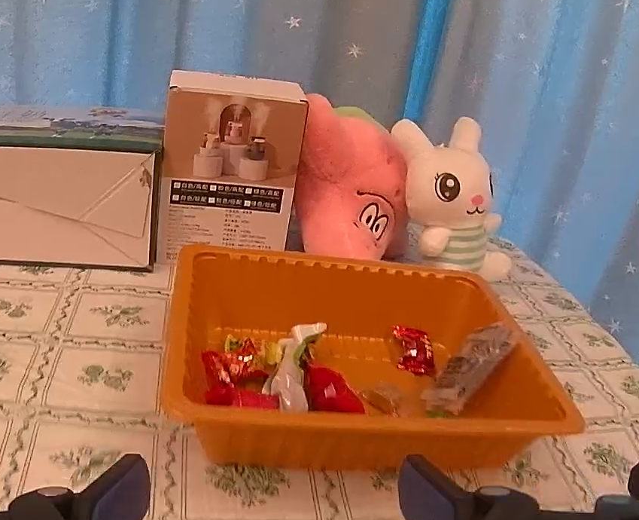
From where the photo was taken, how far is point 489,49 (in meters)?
0.720

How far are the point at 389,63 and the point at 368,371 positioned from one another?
1.457ft

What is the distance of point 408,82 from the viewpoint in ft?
2.461

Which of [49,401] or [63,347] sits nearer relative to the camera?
[49,401]

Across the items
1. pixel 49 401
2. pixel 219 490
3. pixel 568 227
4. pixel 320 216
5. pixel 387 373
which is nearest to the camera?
pixel 219 490

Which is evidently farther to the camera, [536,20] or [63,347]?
[536,20]

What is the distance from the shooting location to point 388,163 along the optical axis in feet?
1.967

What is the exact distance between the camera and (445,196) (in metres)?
0.574

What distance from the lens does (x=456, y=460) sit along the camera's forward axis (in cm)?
35.9

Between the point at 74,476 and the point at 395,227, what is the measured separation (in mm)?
430

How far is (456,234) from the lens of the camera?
23.40 inches

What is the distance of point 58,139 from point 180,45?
1.214 feet

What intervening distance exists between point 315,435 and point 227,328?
0.185 meters

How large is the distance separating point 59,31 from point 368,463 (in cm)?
77.4

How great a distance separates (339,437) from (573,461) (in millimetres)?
223

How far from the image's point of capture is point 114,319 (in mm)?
460

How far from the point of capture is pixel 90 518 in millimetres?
89

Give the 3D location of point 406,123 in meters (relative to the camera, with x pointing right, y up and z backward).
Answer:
(0.094, 0.148, -0.589)

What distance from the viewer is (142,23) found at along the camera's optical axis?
0.803m

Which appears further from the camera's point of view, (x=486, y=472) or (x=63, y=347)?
(x=63, y=347)

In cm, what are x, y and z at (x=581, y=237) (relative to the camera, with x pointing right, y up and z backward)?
(45.1, 4.9, -89.7)

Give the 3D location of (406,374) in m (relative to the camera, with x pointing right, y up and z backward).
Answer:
(0.075, -0.096, -0.466)

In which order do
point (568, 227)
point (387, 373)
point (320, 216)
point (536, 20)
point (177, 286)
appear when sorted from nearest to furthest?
1. point (177, 286)
2. point (387, 373)
3. point (320, 216)
4. point (536, 20)
5. point (568, 227)
